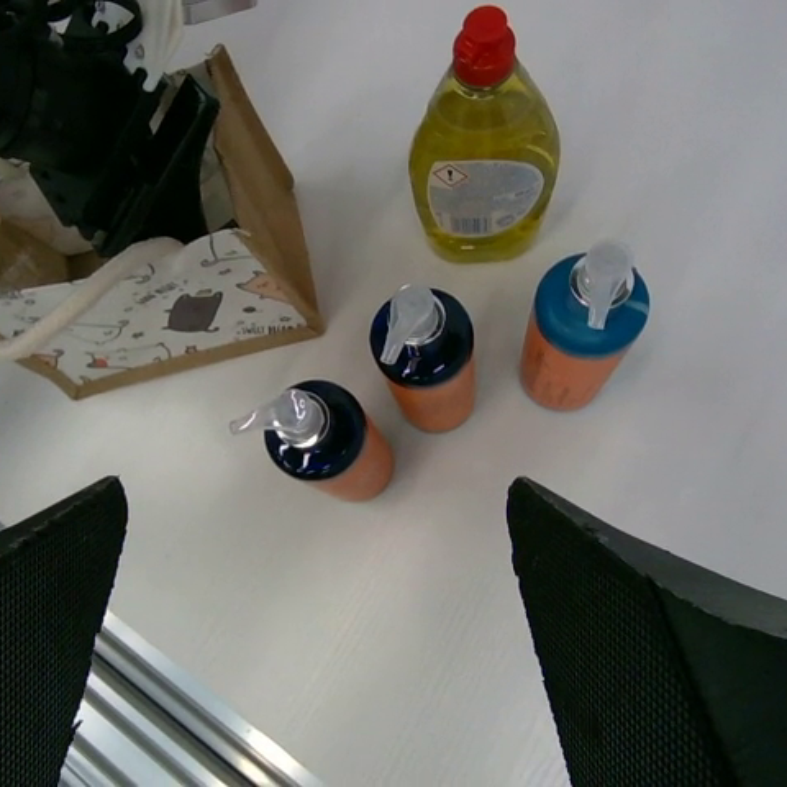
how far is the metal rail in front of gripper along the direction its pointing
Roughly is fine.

Approximately 43 mm

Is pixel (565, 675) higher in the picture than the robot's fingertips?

No

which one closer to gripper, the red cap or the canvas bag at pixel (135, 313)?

The red cap

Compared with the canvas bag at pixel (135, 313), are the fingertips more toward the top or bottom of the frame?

Bottom

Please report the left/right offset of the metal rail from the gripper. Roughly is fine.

99 mm left

